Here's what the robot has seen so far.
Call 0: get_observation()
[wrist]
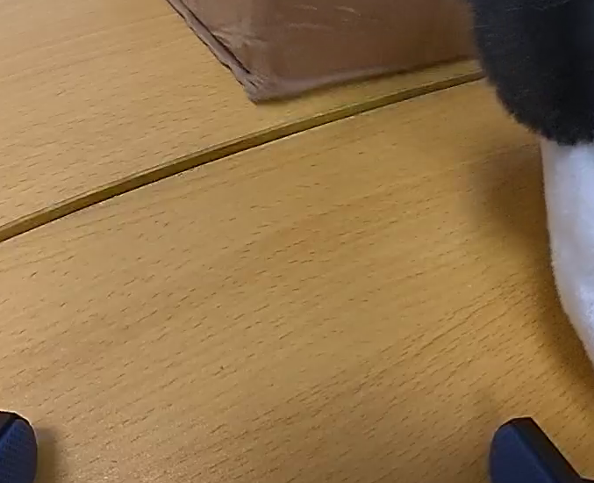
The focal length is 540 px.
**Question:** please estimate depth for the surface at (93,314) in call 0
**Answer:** It's about 16.5 cm away.

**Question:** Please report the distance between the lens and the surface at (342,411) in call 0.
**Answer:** 15.1 cm.

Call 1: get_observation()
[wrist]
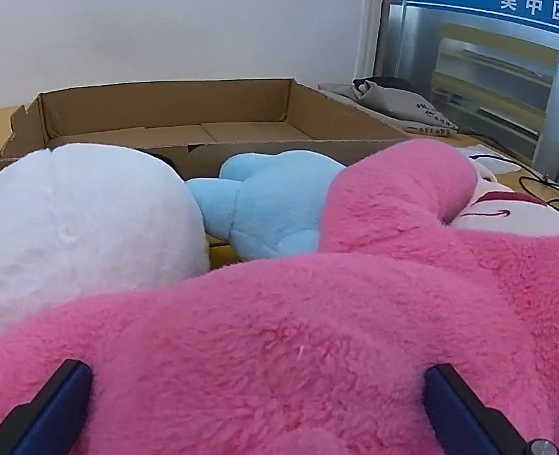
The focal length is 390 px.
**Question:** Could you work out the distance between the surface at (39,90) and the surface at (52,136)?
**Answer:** Looks like 48.9 cm.

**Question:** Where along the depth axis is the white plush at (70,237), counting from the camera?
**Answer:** It's 16.5 cm away.

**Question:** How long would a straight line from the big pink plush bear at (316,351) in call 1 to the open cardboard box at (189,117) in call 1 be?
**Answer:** I'd say 59.2 cm.

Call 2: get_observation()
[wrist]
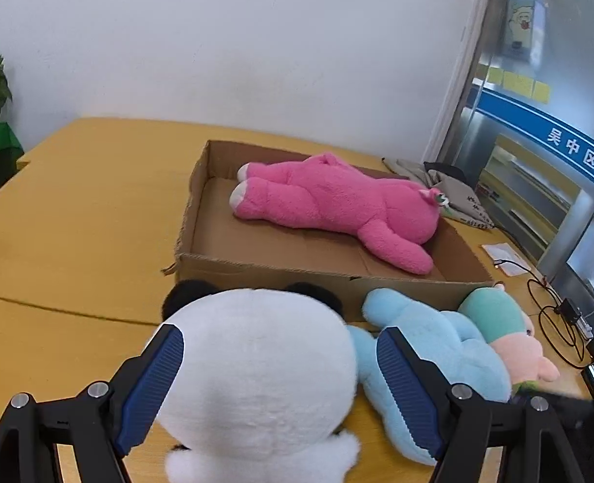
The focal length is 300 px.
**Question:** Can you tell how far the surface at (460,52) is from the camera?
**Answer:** I'd estimate 87.1 cm.

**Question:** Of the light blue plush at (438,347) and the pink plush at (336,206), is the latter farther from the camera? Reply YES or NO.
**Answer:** YES

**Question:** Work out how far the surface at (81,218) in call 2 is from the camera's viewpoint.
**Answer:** About 41.1 cm from the camera.

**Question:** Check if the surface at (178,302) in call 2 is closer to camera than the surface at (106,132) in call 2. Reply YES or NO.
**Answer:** YES

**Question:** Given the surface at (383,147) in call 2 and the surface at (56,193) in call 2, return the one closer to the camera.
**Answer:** The surface at (56,193) in call 2 is closer.

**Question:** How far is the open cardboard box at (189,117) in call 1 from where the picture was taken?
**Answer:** 62.8 cm.

